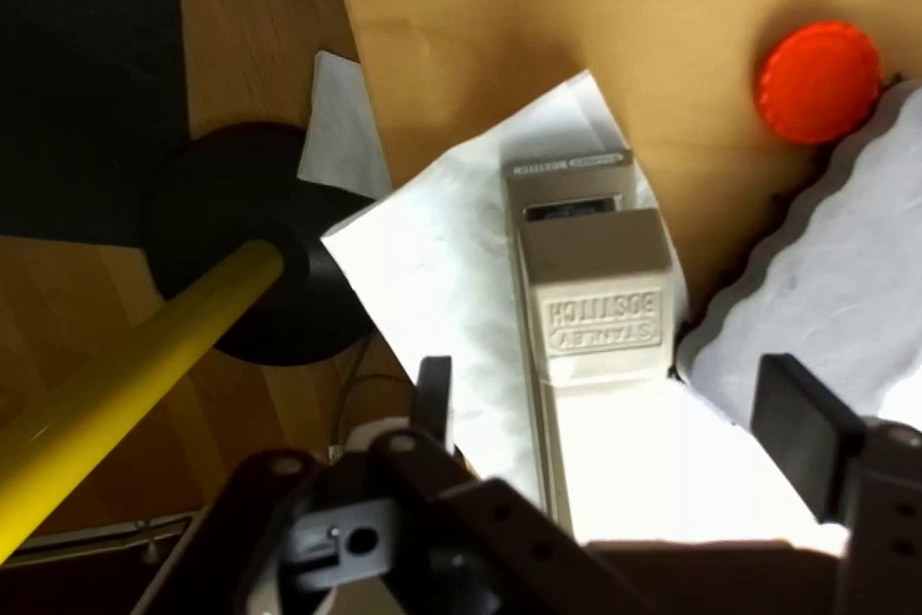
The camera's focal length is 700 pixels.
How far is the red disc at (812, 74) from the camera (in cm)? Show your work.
Physical span ≈ 3.1 cm
Opposite edges: (788, 34), (848, 134)
Span in pixels = √((848 - 788)² + (134 - 34)²) = 117 px
Depth = focal length · physical span / span in pixels = 700 · 3.1 / 117 = 18.5 cm
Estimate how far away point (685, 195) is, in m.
0.20
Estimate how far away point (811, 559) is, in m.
0.09
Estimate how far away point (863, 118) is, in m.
0.19
